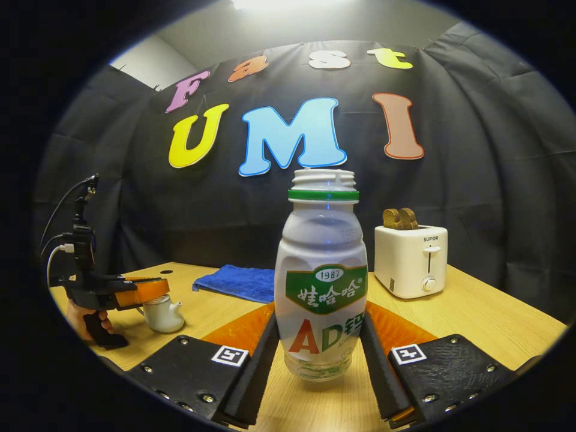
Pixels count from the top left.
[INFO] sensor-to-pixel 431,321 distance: 20.8 cm
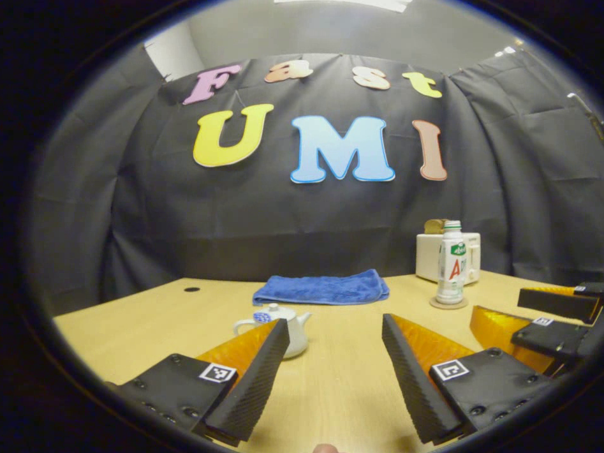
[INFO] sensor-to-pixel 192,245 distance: 75.7 cm
